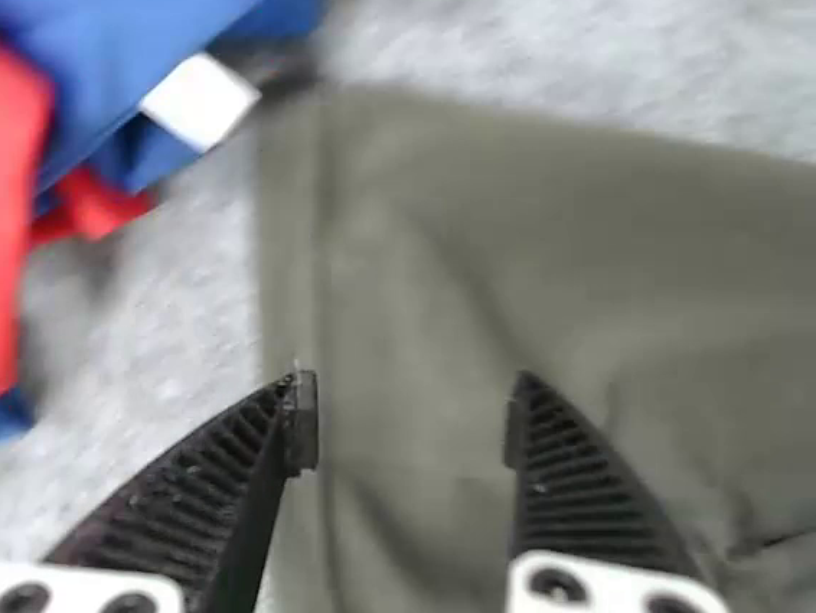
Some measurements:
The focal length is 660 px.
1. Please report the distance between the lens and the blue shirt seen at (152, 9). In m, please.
0.120 metres
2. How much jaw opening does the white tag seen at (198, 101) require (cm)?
1.6 centimetres
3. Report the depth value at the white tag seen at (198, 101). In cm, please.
12.9 centimetres
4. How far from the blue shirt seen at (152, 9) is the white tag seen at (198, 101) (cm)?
1.8 centimetres
